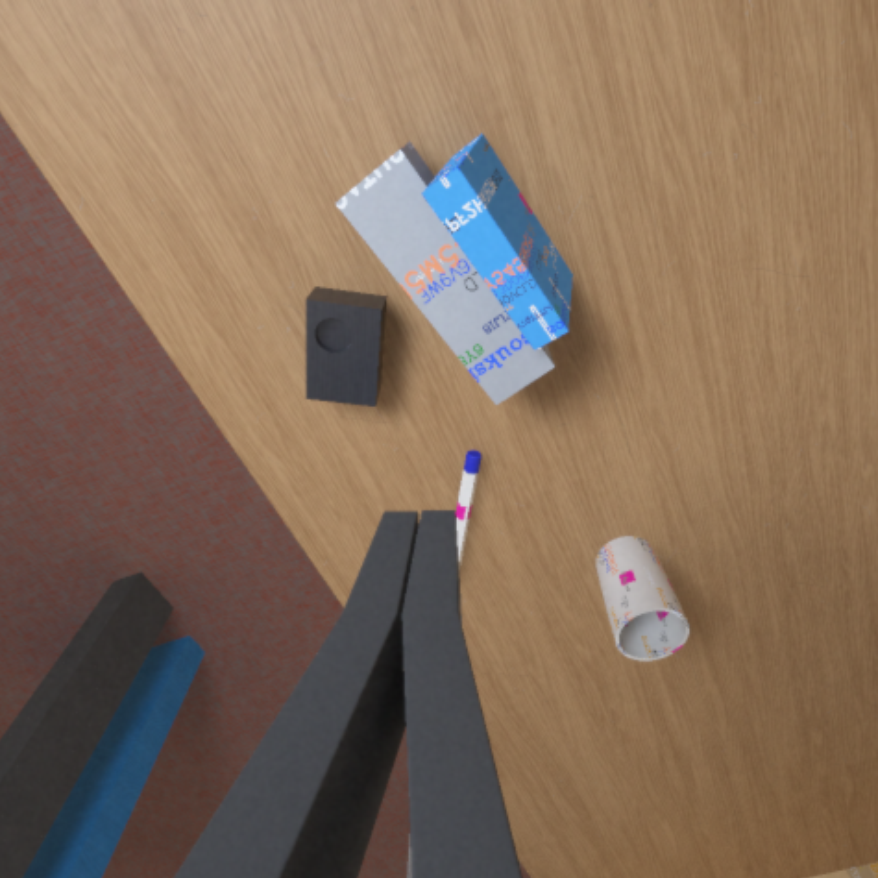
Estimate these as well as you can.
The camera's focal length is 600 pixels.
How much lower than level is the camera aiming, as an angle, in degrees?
60°.
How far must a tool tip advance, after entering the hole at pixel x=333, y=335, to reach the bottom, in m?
0.006 m.
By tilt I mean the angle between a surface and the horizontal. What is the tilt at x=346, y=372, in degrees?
0°.
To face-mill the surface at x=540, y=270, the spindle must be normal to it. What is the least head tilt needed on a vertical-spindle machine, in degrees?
76°.
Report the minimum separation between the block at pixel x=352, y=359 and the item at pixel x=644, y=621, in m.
0.210 m.
